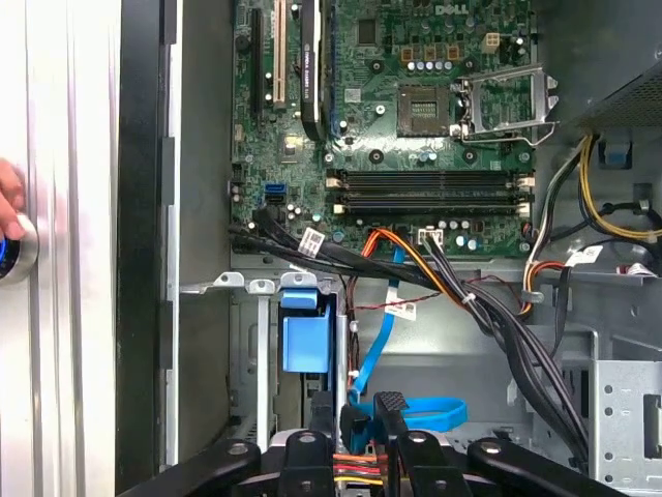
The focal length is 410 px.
* **the green circuit board at (413, 61) z-depth (cm):** 33
* **viewer distance to pixel (215, 183) (cm):** 30
* **pixel (191, 413) range from camera (cm):** 26
